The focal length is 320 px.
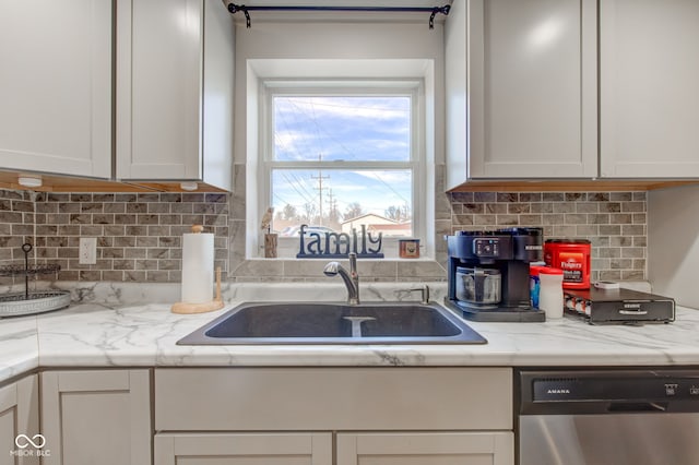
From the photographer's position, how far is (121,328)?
42.2 inches

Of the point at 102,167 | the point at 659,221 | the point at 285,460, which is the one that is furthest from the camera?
the point at 659,221

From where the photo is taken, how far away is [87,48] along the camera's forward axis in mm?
1131

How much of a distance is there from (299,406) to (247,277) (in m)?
0.82

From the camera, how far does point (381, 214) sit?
1.77 metres

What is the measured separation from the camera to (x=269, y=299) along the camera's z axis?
1474 mm

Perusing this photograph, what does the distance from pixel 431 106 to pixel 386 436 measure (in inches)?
56.1

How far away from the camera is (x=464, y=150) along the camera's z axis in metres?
1.26

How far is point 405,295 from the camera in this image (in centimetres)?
147

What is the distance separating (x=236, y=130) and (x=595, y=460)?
5.93 ft

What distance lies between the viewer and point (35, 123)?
1.03 metres

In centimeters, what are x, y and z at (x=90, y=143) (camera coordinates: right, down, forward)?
(-94, -32, 114)

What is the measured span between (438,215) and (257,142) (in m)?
1.04

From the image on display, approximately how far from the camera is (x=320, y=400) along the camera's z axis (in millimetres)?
861

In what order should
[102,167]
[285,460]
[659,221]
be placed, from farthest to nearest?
1. [659,221]
2. [102,167]
3. [285,460]

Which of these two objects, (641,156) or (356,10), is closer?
(641,156)

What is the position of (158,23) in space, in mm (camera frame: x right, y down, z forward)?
(-715, -784, 1187)

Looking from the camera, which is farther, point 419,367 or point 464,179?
point 464,179

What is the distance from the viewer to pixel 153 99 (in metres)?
1.20

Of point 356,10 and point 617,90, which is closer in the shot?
point 617,90

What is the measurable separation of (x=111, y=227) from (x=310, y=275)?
0.98 meters

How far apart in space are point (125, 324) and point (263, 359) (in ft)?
2.02

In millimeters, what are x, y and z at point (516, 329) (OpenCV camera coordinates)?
(557, 323, 1058)
